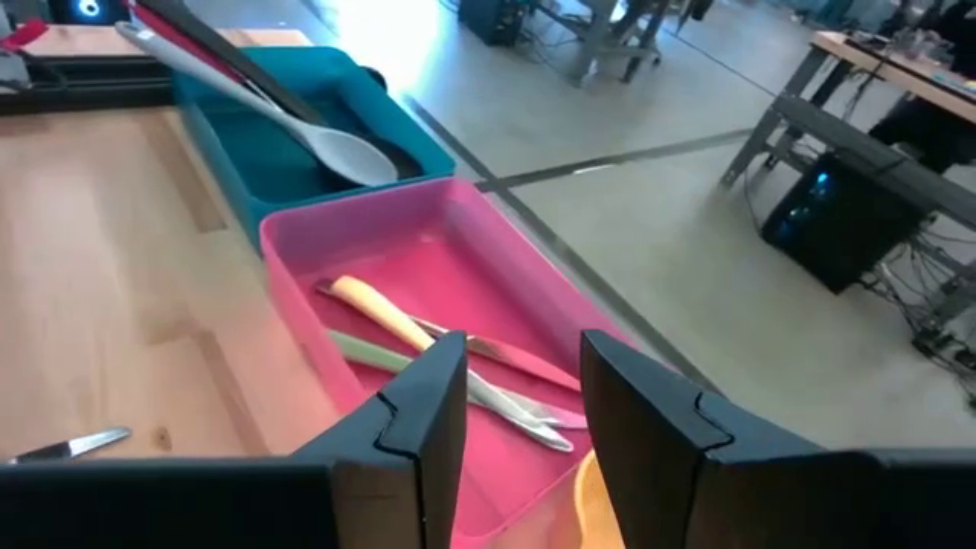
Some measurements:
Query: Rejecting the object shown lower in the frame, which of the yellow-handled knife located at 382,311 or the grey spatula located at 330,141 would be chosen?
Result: the grey spatula
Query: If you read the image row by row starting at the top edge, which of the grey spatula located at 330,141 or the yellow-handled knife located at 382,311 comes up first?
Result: the grey spatula
